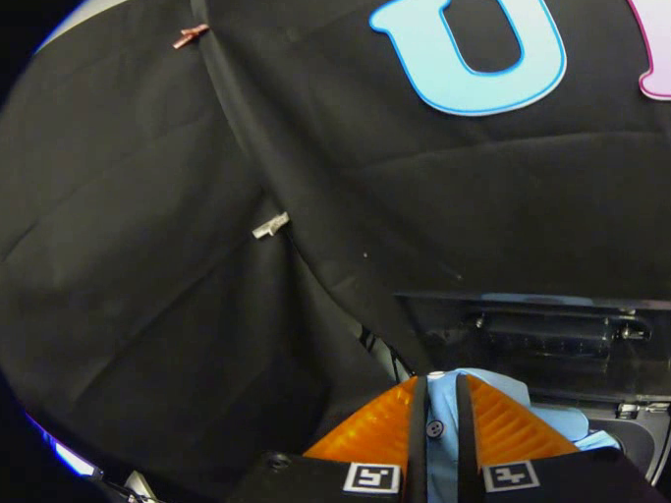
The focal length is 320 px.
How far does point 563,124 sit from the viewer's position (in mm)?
381

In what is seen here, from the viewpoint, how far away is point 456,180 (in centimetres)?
58.0

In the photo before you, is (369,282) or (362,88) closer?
(362,88)

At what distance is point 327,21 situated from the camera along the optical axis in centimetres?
51.1

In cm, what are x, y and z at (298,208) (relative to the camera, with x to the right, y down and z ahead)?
(-10.6, -13.0, 85.6)

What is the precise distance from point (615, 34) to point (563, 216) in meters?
0.417

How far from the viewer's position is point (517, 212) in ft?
1.762

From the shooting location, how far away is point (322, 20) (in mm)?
515

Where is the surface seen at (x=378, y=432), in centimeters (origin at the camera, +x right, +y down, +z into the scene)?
(0.9, 7.6, 9.8)

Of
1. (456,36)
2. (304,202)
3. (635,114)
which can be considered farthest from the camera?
(304,202)

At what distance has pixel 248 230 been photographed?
3.006 ft

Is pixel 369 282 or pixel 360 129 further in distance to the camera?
pixel 369 282

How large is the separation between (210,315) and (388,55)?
0.830m

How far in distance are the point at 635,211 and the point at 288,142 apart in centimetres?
83.1

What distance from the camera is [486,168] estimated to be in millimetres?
523

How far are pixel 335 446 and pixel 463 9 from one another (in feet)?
2.088

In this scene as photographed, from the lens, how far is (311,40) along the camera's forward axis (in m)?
0.568
